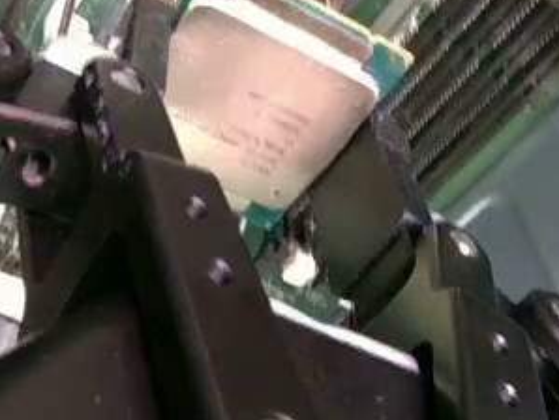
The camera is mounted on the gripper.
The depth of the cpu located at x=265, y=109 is 147 millimeters.
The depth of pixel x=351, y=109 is 148 millimeters.
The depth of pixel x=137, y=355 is 74 millimeters.
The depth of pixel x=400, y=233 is 131 millimeters.
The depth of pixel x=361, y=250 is 139 millimeters.
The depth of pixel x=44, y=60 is 113 millimeters.
